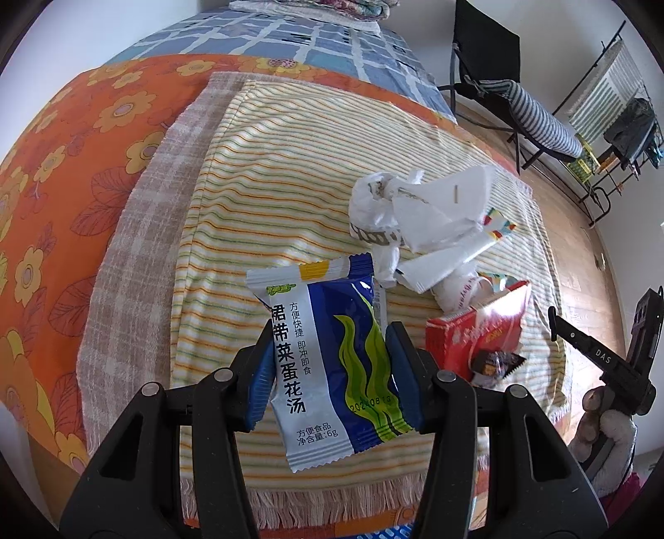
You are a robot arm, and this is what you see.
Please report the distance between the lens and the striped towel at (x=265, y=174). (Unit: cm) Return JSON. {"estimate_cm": 22}
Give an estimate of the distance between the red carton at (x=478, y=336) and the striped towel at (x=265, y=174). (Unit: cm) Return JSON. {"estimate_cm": 23}
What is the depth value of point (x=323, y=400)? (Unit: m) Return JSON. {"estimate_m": 0.09}
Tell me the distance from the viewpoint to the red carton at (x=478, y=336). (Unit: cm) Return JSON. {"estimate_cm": 17}
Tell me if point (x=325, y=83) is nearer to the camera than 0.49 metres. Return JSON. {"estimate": true}
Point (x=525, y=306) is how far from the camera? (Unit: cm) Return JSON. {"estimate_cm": 20}
